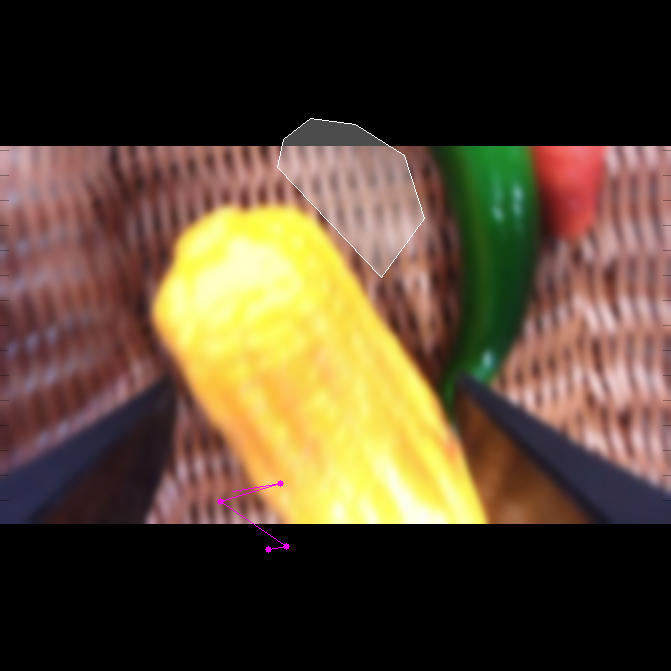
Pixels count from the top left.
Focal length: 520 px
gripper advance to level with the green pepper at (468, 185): 2.7 centimetres.
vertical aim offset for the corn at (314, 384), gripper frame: Up by 1.0 centimetres.
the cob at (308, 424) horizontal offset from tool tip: Left by 0.3 centimetres.
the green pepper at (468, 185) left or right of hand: Right.
